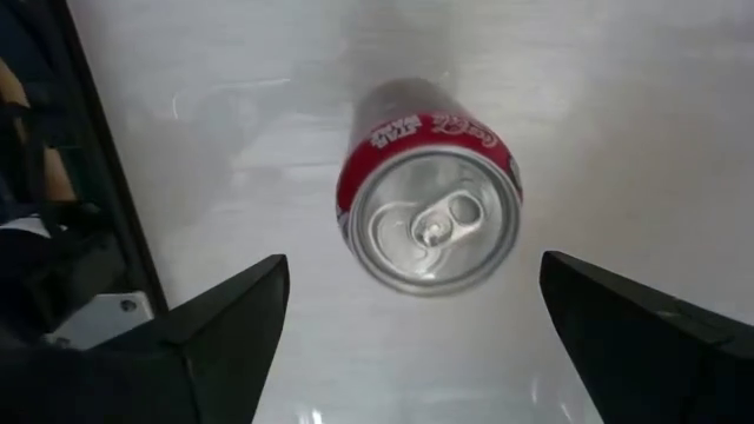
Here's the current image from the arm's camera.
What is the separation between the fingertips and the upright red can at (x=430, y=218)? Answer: 0.027 m
